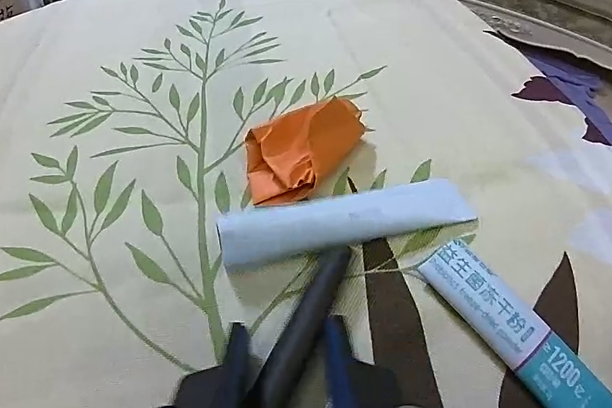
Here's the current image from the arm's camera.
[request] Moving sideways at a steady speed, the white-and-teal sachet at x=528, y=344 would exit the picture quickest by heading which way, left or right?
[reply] Right.
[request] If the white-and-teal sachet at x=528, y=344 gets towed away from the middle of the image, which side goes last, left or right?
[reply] Left.
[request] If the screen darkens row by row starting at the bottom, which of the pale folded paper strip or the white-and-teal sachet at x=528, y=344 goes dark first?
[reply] The white-and-teal sachet.
